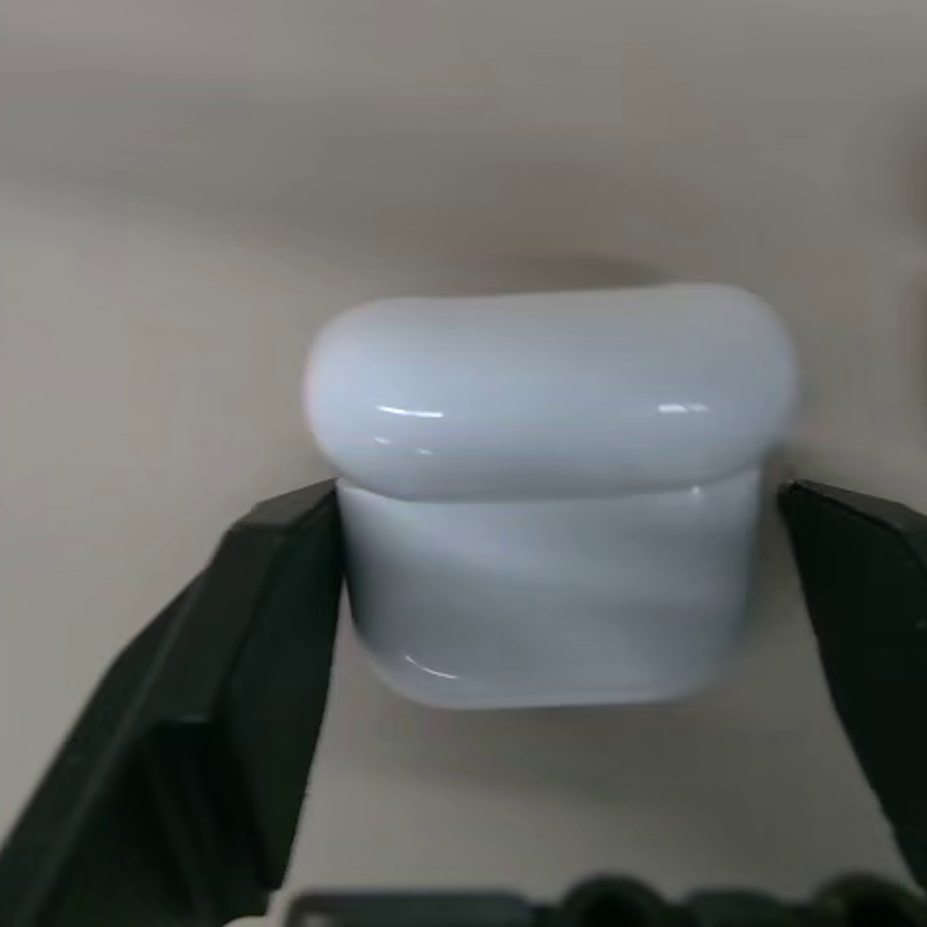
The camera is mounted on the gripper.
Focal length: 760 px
depth of the glossy white case @ <547, 454> (inches): 3
true width of the glossy white case @ <547, 454> (inches): 2
